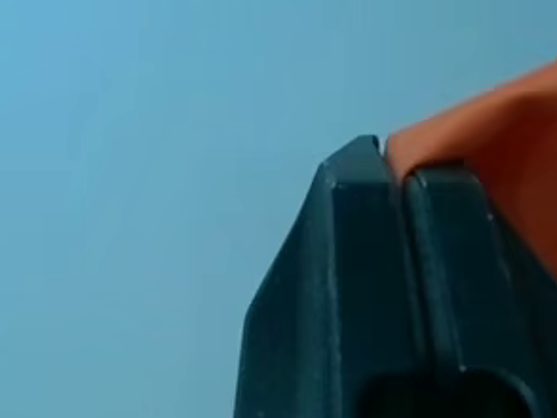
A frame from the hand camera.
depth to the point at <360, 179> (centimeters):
7.8
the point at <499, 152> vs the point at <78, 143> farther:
point at <78, 143>
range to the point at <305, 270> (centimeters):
7.2
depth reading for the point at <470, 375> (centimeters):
6.3
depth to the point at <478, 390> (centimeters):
6.3
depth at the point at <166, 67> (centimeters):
49.5
